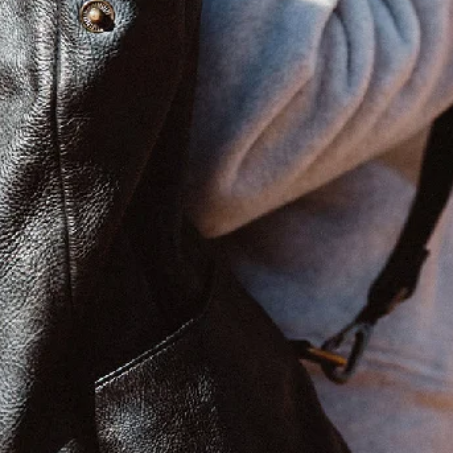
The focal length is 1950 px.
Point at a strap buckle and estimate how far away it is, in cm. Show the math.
Location: (338, 351)
Edge pixels: (307, 361), (374, 326)
Size in pixels = √((374 - 307)² + (361 - 326)²) = 76 px
True size ≈ 4.2 cm
Distance from the camera = focal length · true size / size in pixels = 1950 · 4.2 / 76 = 107.8 cm
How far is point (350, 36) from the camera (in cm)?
100.8
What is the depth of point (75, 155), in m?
0.902
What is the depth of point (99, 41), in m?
0.891
